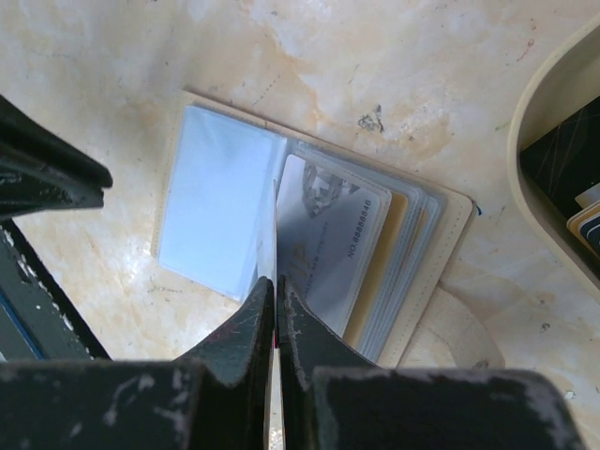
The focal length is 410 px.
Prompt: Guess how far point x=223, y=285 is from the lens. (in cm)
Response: 23.4 centimeters

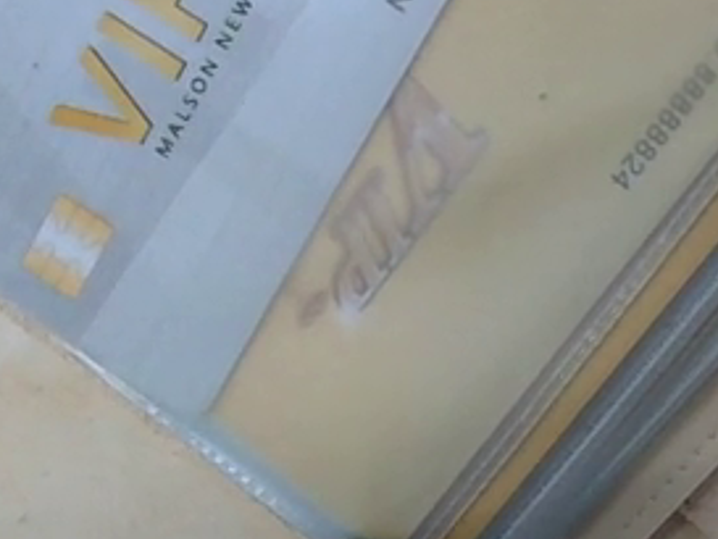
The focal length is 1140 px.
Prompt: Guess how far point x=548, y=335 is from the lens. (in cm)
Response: 13.7 centimeters

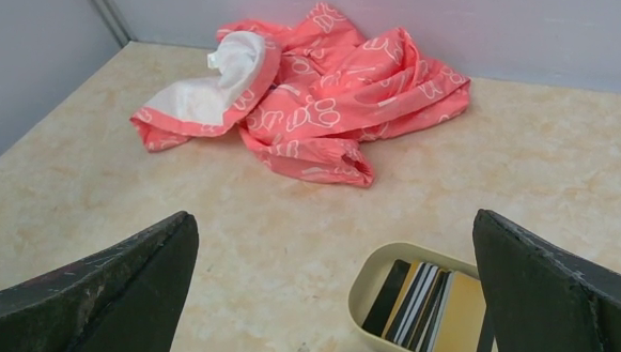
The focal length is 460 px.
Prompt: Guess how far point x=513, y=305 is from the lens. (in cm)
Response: 11.3 centimeters

